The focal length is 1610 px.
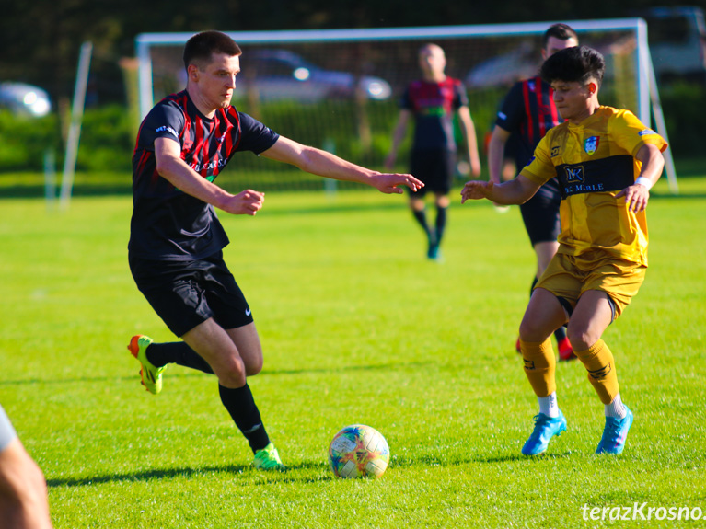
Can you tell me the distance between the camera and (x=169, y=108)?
7.81m

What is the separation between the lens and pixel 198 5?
6520cm

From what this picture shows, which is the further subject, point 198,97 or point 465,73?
point 465,73

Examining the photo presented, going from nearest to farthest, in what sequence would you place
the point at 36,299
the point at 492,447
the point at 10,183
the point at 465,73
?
1. the point at 492,447
2. the point at 36,299
3. the point at 465,73
4. the point at 10,183

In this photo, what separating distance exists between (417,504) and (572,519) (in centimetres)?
82

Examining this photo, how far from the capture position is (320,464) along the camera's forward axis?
332 inches

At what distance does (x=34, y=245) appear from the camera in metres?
29.5

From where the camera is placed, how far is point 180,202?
8.10 metres

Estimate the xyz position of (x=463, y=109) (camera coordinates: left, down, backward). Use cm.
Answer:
(-143, -201, -2097)

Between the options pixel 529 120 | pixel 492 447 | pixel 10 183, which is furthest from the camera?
pixel 10 183

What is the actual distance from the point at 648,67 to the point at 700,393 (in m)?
29.1

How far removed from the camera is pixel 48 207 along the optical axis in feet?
143

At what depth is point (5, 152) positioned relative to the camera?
64.9 meters

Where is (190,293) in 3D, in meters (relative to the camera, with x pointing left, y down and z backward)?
(0.81, 0.14, -8.09)

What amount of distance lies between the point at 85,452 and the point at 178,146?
2542 millimetres

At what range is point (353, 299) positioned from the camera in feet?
59.1

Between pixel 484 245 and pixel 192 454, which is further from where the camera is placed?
pixel 484 245

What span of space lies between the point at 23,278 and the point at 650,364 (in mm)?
13596

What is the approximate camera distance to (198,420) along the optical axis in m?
10.3

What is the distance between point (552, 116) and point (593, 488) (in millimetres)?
4843

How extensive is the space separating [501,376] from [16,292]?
11.1 metres

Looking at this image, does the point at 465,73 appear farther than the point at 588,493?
Yes

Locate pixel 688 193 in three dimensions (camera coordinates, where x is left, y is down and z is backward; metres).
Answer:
(-7.36, -1.56, -35.51)
